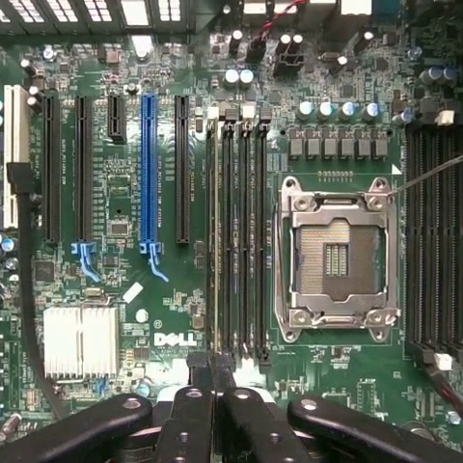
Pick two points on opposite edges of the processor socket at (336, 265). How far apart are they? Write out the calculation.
Actual span ≈ 8.4 cm
Opposite edges: (336, 193), (336, 328)
Span in pixels = 328 − 193 = 135 px
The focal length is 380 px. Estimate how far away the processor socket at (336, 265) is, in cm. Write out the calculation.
Depth = focal length × actual span / span in pixels = 380 × 8.4 / 135 = 23.6 cm
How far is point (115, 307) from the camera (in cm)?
24.2
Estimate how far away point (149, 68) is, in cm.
24.2
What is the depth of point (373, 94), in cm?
24.0
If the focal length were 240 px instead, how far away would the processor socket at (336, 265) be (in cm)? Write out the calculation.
Depth = focal length × actual span / span in pixels = 240 × 8.4 / 135 = 14.9 cm
